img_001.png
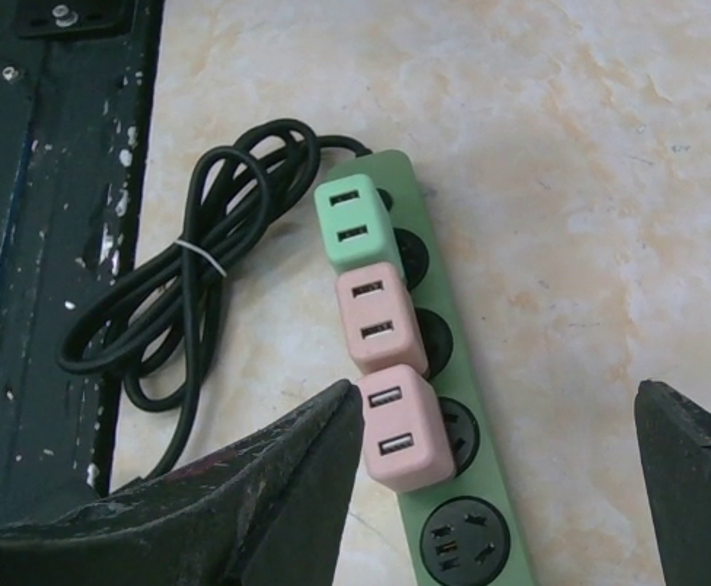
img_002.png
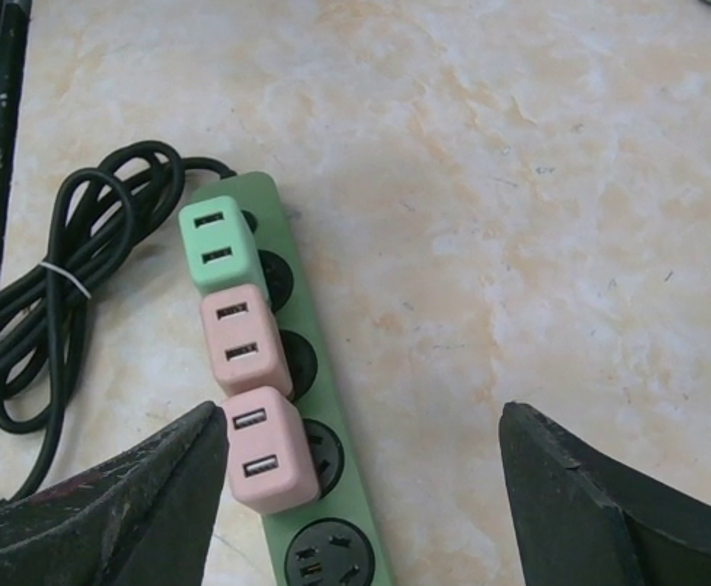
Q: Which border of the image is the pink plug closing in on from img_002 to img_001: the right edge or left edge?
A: right edge
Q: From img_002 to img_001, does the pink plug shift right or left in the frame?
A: right
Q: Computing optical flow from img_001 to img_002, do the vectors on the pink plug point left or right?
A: left
